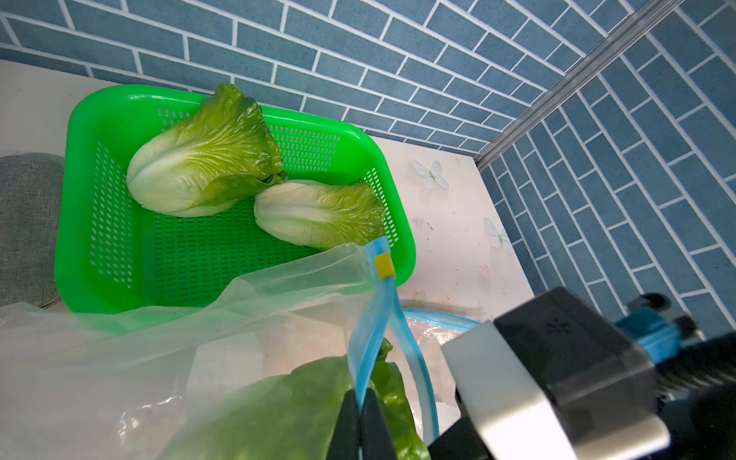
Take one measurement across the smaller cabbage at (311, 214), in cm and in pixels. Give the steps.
Actual size ~ 17.4 cm
Opposite edges: (254, 214), (385, 215)
Size in the image = sqrt((385 - 254)**2 + (215 - 214)**2) = 131 px
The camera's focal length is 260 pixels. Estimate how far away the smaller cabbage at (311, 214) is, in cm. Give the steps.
Distance from the camera = focal length * actual size / size in the image = 260 * 17.4 / 131 = 34.5 cm
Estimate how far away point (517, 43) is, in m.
0.488
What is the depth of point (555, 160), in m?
0.638
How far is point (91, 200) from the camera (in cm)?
23.9
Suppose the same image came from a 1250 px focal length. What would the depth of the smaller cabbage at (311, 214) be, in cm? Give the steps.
Distance from the camera = focal length * actual size / size in the image = 1250 * 17.4 / 131 = 166.0 cm
